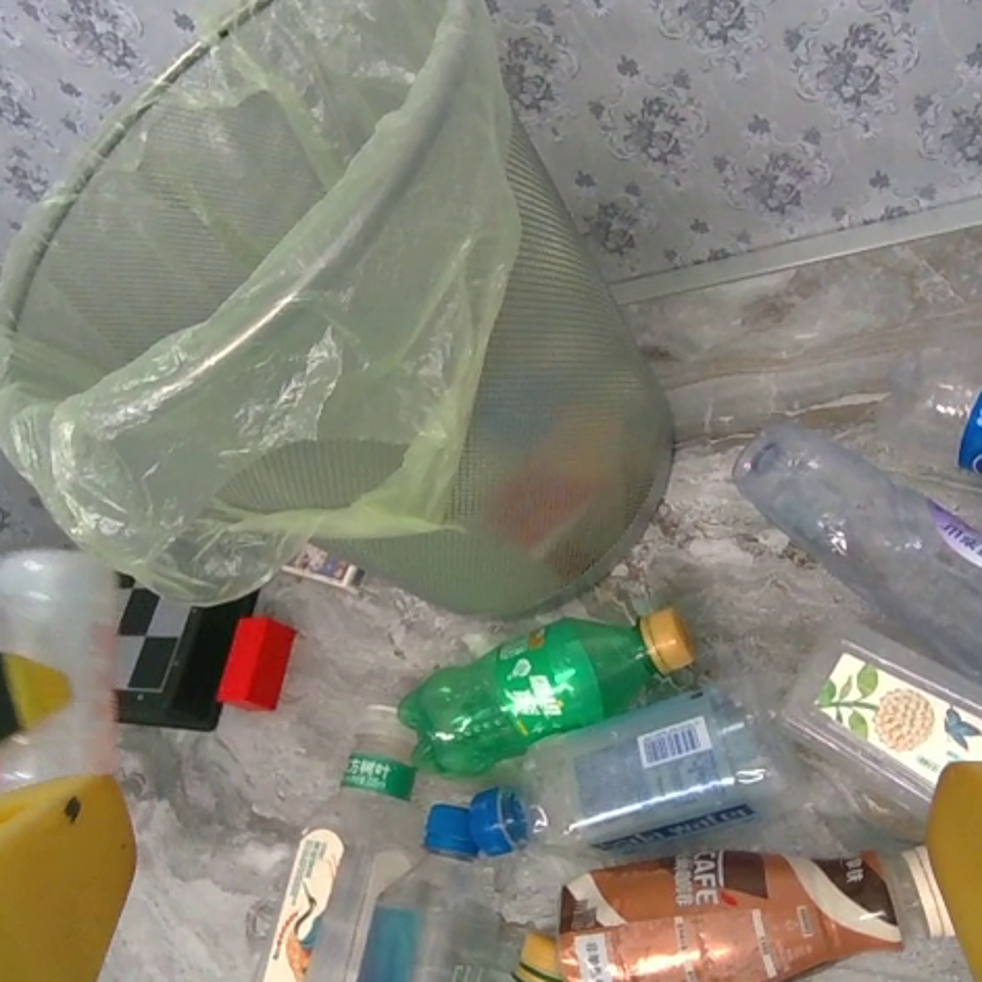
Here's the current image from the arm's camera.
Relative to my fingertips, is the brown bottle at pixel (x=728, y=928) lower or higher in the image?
lower
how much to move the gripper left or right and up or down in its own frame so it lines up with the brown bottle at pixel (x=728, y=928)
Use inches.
right by 3.2 inches / down by 8.6 inches
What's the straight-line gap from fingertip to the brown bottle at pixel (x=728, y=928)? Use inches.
10.8 inches
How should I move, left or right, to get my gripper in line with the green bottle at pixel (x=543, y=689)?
right
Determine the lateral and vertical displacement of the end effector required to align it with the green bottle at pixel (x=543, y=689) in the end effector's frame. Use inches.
right by 0.4 inches / down by 7.3 inches
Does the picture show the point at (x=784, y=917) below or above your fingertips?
below
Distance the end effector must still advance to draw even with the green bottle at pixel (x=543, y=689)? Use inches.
10.2 inches
